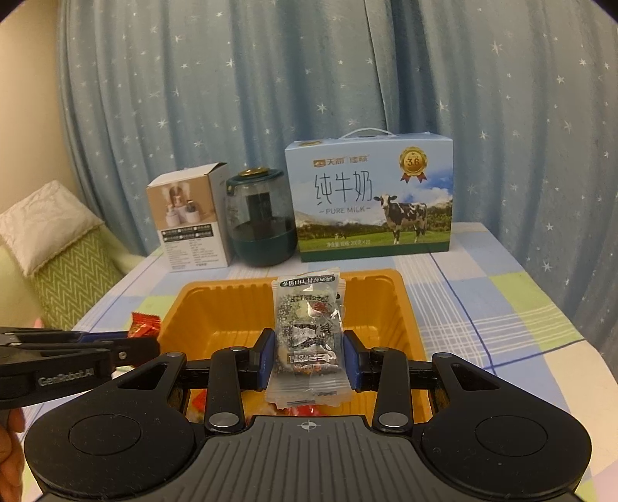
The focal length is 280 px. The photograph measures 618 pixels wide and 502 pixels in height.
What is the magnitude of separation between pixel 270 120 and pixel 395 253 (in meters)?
0.48

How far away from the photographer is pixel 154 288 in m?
0.50

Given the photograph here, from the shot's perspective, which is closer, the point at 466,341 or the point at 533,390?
the point at 533,390

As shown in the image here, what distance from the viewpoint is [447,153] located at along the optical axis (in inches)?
15.88

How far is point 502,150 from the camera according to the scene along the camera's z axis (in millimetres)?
508

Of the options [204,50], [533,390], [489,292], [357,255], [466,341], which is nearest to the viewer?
[533,390]

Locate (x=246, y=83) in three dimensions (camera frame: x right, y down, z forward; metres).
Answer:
(-0.170, -0.504, 0.666)

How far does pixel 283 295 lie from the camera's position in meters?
0.16

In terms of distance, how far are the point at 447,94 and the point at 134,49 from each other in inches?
41.26

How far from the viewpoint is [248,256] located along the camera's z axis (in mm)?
510

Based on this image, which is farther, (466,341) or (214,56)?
(214,56)

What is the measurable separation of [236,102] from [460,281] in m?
0.71

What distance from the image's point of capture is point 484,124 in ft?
1.65

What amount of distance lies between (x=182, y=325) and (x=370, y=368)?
28.4cm

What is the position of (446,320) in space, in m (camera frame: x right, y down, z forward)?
(0.179, 0.068, 0.339)

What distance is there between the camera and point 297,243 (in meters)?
0.54

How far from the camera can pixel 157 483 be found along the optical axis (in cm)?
3.5
